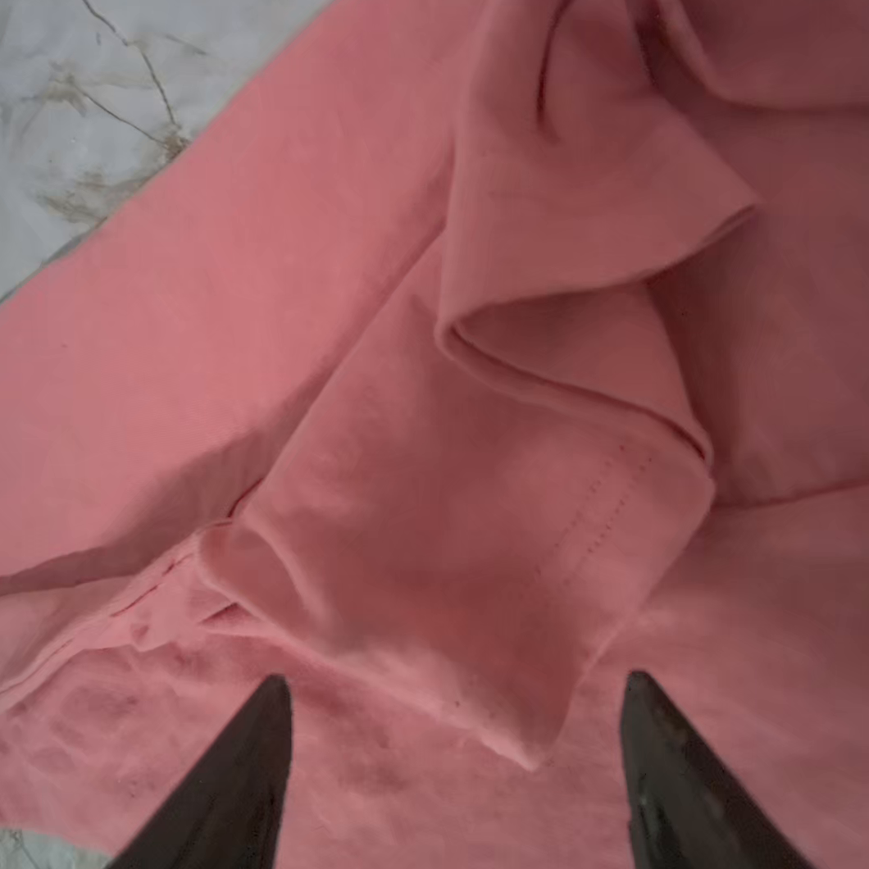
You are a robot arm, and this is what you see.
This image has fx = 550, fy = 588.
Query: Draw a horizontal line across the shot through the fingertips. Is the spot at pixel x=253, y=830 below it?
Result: Yes.
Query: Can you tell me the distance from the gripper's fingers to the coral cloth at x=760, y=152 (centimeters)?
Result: About 11.0 centimetres.
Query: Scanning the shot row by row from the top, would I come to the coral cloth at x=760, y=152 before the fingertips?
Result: Yes.
